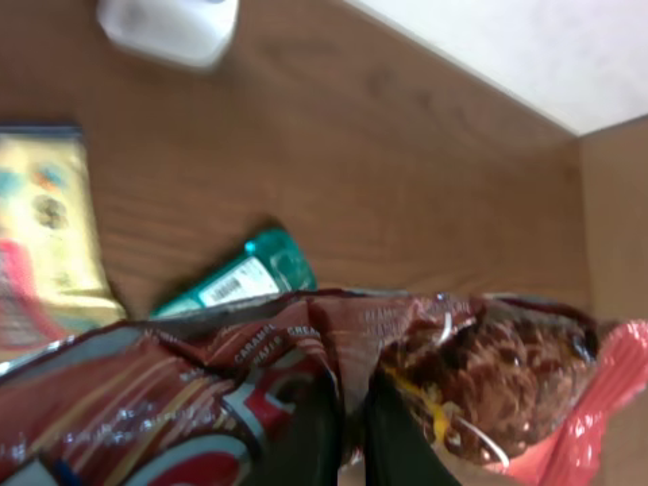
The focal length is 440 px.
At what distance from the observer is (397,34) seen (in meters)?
0.548

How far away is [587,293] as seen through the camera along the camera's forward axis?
0.774 m

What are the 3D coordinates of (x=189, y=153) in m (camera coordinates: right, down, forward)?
(-0.113, -0.076, 0.375)

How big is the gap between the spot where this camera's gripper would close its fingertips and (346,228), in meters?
0.371

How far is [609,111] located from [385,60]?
463 mm

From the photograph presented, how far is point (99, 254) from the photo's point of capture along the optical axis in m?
0.326

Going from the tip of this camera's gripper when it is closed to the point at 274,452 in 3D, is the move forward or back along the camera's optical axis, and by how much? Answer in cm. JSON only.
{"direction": "back", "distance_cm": 3.3}

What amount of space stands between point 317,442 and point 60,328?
0.268 metres

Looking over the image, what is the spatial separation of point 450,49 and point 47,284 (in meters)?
0.538

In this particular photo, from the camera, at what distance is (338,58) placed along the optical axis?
48.5 centimetres

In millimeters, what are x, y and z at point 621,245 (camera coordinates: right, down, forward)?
(533, 4, 754)

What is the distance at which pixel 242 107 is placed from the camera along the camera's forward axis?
409mm

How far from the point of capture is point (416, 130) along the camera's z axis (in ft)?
1.794

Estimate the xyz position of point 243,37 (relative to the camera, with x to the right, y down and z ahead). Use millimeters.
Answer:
(-76, -195, 418)

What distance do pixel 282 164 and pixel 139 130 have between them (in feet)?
0.426

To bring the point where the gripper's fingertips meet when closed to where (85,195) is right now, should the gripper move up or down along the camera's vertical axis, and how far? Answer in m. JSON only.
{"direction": "up", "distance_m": 0.069}

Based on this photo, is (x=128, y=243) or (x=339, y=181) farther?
(x=339, y=181)

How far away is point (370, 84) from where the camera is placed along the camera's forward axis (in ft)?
1.673

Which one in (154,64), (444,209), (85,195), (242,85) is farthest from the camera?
(444,209)

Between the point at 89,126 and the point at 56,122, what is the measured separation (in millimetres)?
21

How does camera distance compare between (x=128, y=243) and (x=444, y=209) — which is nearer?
(x=128, y=243)

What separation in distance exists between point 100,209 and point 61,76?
10.1 centimetres

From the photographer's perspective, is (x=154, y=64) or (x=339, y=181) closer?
(x=154, y=64)

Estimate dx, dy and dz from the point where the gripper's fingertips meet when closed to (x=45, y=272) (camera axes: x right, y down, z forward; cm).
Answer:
(-17.9, -1.6, 18.7)

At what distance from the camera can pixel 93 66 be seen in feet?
1.113

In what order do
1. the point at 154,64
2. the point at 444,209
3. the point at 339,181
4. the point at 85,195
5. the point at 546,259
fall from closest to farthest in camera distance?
1. the point at 85,195
2. the point at 154,64
3. the point at 339,181
4. the point at 444,209
5. the point at 546,259

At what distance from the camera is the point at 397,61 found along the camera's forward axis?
1.776 feet
